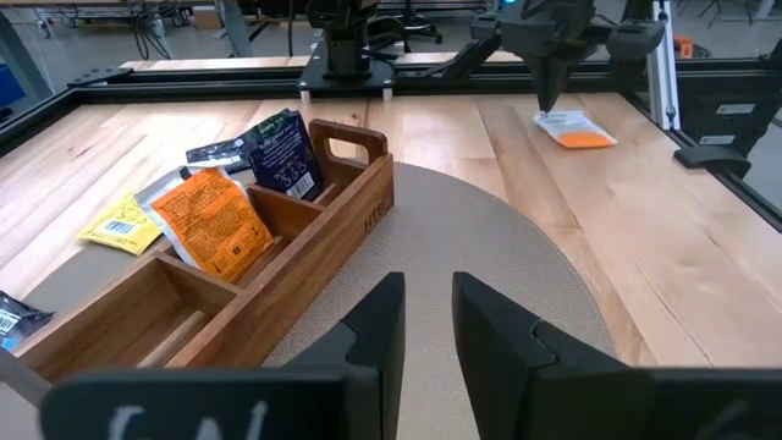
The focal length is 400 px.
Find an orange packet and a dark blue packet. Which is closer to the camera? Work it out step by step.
Orange packet: at (219, 223), depth ~ 25.0 cm
Dark blue packet: at (286, 149), depth ~ 29.5 cm
Depths: 25.0 < 29.5
Closer: orange packet
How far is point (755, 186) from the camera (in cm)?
34.8
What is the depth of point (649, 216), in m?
0.321
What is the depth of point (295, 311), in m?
0.243
